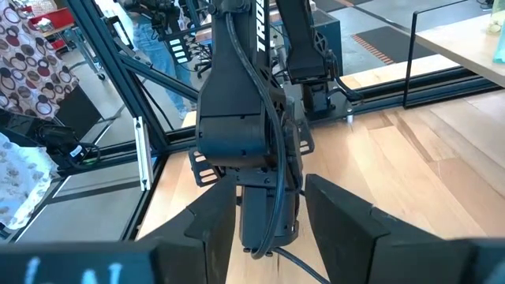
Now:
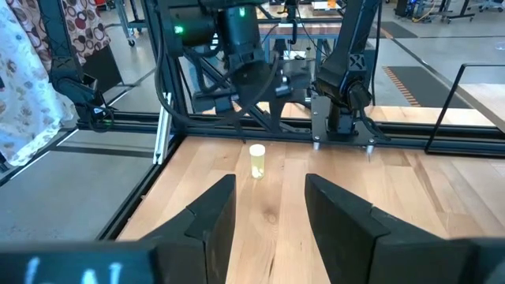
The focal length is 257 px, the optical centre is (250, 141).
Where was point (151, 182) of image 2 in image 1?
[144, 210]
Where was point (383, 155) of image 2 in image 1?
[365, 121]
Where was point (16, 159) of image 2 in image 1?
[16, 222]
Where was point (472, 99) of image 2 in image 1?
[432, 45]
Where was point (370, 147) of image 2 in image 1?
[350, 116]
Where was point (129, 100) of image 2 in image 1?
[113, 133]
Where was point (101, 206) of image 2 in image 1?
hidden
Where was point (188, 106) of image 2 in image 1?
[164, 125]
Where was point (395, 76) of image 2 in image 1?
[365, 41]
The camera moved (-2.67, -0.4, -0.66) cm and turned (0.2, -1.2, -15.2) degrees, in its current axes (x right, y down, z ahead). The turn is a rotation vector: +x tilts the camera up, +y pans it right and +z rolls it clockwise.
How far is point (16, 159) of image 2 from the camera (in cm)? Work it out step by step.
In image 1: (16, 222)
Lens distortion: small
Corrected for the turn = (16, 222) rotated by (-0.2, 1.2, 15.2) degrees = (13, 159)
Shift in x = 13 - 16 = -3 px, too small to triangulate
Depth by eye: about 192.1 cm
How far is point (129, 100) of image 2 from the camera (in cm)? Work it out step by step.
In image 1: (113, 133)
Lens distortion: small
Corrected for the turn = (113, 133) rotated by (-0.2, 1.2, 15.2) degrees = (126, 99)
Shift in x = 126 - 129 = -3 px, too small to triangulate
Depth by eye: about 259.2 cm
